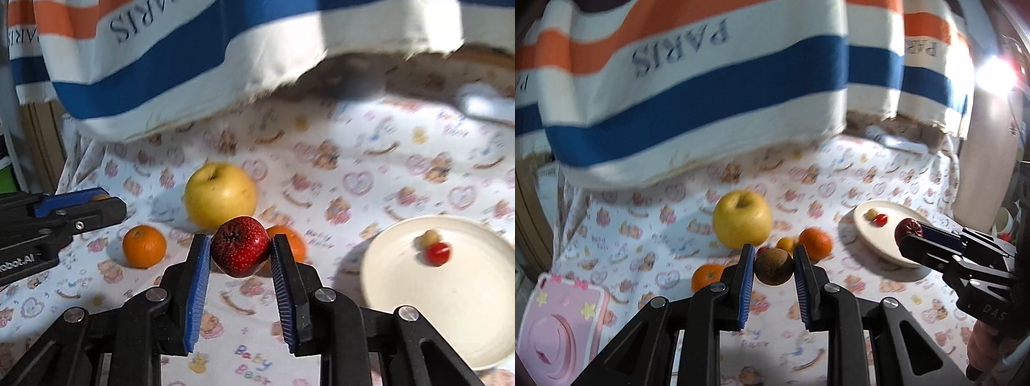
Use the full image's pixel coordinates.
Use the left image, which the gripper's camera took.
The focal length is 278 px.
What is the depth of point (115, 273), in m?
0.275
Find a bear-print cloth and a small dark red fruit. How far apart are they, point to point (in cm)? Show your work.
Bear-print cloth: at (254, 359), depth ~ 17.6 cm
Small dark red fruit: at (240, 245), depth ~ 11.5 cm
Difference across the image ~ 11.2 cm
Depth difference = 17.6 - 11.5 = 6.1 cm
Distance = sqrt(difference across the image**2 + depth difference**2) = sqrt(11.2**2 + 6.1**2) = 12.8 cm
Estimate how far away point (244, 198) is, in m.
0.310
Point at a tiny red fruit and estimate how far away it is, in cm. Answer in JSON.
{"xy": [438, 253], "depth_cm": 21.4}
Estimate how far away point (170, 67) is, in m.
0.296
